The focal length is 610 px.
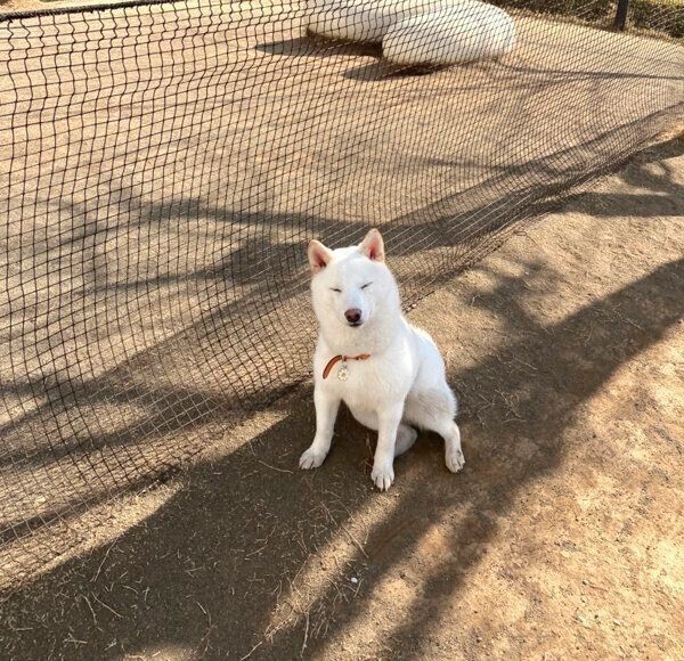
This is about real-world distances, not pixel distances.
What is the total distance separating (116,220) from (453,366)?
2.95m

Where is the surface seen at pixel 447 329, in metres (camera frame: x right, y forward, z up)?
(0.67, 3.87, 0.00)

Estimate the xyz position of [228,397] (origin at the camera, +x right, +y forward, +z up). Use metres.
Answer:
(-0.61, 3.26, -0.36)

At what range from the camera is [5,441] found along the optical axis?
2.93m

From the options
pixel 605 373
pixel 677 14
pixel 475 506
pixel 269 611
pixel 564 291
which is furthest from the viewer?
pixel 677 14

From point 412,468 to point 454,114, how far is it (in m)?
5.47

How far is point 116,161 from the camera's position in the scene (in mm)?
5688

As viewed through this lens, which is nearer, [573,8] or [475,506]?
[475,506]

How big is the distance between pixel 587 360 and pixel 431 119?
4148 mm

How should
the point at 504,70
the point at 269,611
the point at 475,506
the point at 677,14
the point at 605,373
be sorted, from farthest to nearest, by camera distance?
the point at 677,14 > the point at 504,70 > the point at 605,373 > the point at 475,506 > the point at 269,611

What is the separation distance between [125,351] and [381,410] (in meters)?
1.68

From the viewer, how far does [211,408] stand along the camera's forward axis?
126 inches

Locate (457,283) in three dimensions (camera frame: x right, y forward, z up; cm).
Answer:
(82, 430, 33)

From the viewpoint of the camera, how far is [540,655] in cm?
227

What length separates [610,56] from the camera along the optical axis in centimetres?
895

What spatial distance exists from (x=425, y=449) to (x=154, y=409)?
4.64 feet

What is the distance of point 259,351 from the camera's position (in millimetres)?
3574

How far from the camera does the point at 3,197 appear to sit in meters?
4.98

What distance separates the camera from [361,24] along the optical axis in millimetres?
8844

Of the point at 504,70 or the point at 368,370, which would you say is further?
the point at 504,70

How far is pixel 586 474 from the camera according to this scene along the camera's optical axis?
2979 millimetres

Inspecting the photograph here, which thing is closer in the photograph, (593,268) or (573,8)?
(593,268)

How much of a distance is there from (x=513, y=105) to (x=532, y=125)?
581 mm
